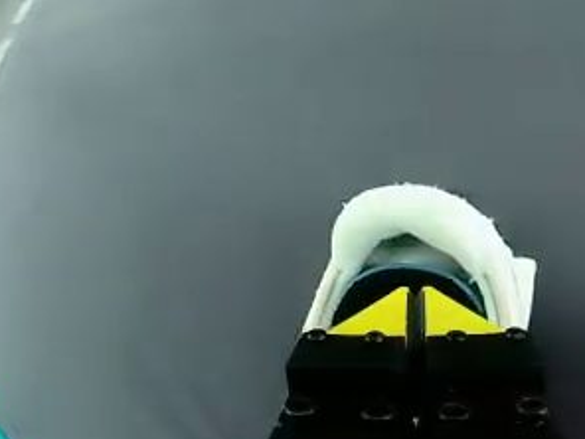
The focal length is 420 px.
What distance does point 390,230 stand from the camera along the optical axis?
12.7cm

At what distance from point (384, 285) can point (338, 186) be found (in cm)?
12.6

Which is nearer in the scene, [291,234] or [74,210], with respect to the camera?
[291,234]

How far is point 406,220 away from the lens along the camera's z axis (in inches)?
4.83

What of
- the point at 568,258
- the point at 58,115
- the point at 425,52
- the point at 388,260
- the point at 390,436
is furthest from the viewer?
the point at 58,115

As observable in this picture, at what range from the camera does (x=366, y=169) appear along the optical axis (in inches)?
9.67

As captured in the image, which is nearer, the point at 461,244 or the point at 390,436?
the point at 390,436

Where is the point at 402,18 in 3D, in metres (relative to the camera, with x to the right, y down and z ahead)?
(0.073, -0.140, 0.260)

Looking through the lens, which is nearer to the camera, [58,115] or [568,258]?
[568,258]

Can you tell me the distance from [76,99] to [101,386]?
0.295 meters

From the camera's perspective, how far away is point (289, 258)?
0.836ft

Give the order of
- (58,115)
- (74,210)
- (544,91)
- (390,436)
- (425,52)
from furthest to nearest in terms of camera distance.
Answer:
(58,115)
(74,210)
(425,52)
(544,91)
(390,436)

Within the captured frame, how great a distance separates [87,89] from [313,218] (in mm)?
319

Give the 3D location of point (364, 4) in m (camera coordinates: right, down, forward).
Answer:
(0.048, -0.158, 0.278)

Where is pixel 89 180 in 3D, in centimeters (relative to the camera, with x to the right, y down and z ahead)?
(-19.5, -2.5, 36.5)

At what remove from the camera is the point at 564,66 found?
202mm

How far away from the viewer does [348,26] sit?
0.913ft

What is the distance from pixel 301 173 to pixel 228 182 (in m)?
0.056

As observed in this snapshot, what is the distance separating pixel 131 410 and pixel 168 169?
192 millimetres

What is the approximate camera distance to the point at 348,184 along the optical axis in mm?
249

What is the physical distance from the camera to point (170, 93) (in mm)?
342

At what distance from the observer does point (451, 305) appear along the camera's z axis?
10.2cm

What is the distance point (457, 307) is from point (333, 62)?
22.1 cm
